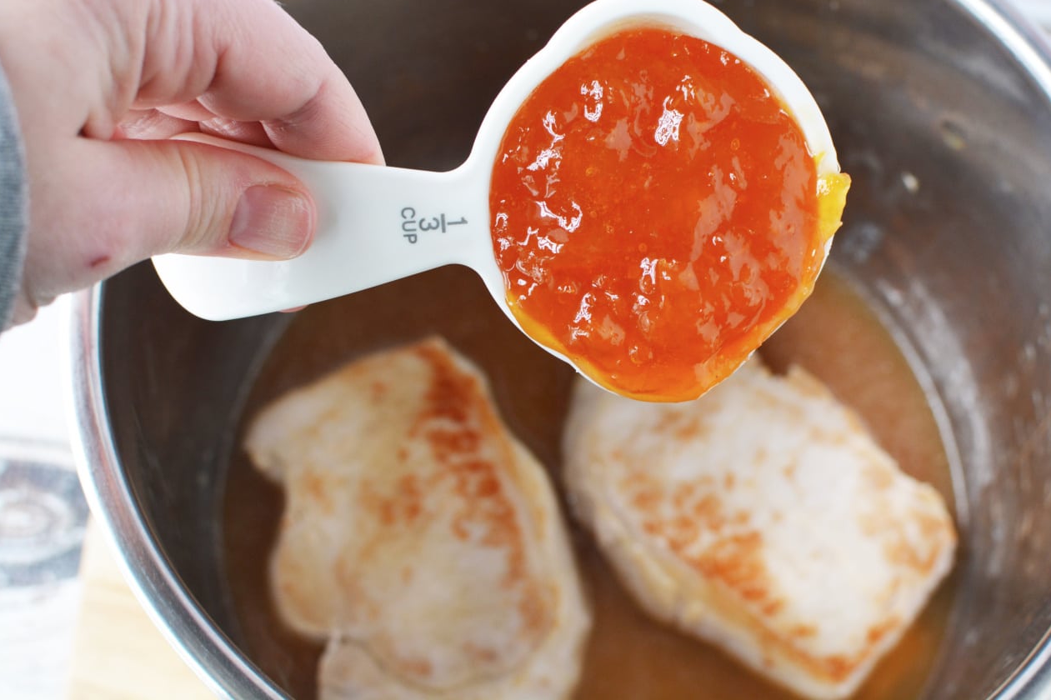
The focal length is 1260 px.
**Is the white measuring cup at pixel (457, 198) at less than 40 cm from the camera?**
yes

**distance camera the orange apricot preserves at pixel (658, 213)
(Unit: cm)**
22.6

**From this vantage point, how far off is pixel (464, 392)? (Unit: cm)**
33.1

**How far off is pixel (958, 572) from whoever took this picture? (Unit: cm)**
34.1

**How far is pixel (782, 504) from where the picture was taken? (Unit: cm)**
32.2

**Find the distance between pixel (403, 231) and the camera. (Unit: cm)**
23.2

**how far is the white measuring cup at pixel (457, 198) from the orange apricot preserves at pixel (658, 213) in real life
(Unit: cm)**
3.7

